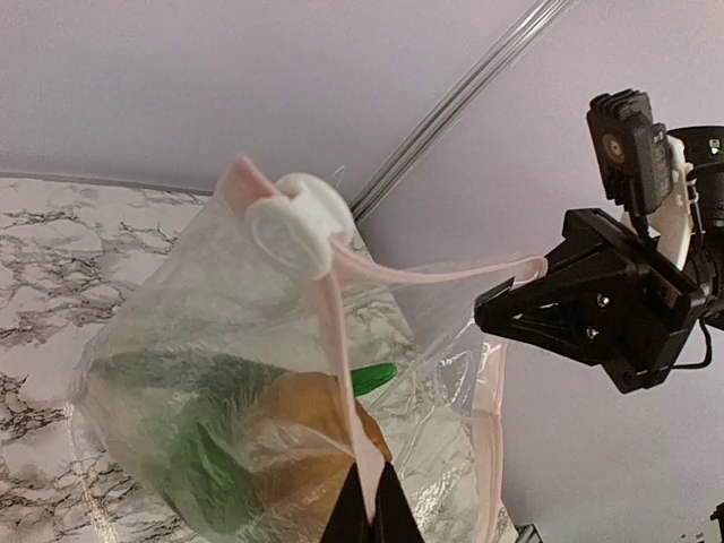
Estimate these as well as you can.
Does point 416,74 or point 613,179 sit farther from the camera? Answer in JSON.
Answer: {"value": "point 416,74"}
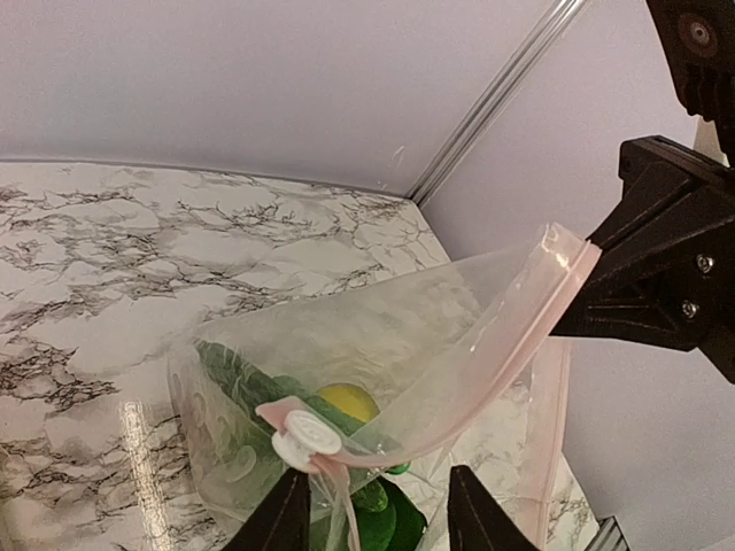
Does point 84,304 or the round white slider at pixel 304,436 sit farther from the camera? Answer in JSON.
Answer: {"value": "point 84,304"}
